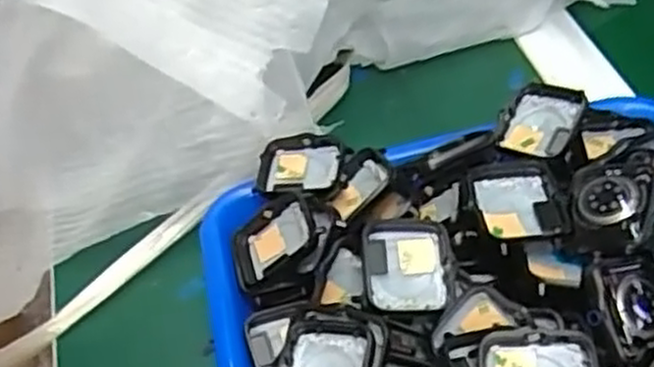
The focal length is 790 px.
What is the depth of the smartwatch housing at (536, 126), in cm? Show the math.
Edges: (504, 114), (576, 133)
Actual span ≈ 3.8 cm
Span in pixels = √((576 − 504)² + (133 − 114)²) = 74 px
Distance from the camera = focal length × actual span ÷ span in pixels = 790 × 3.8 ÷ 74 = 40.6 cm
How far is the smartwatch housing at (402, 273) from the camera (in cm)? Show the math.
Edges: (407, 219), (407, 314)
Actual span ≈ 4.0 cm
Span in pixels = 314 − 219 = 95 px
Distance from the camera = focal length × actual span ÷ span in pixels = 790 × 4.0 ÷ 95 = 33.3 cm
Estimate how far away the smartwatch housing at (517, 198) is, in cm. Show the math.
Edges: (468, 202), (560, 202)
Actual span ≈ 4.0 cm
Span in pixels = 560 − 468 = 92 px
Distance from the camera = focal length × actual span ÷ span in pixels = 790 × 4.0 ÷ 92 = 34.3 cm
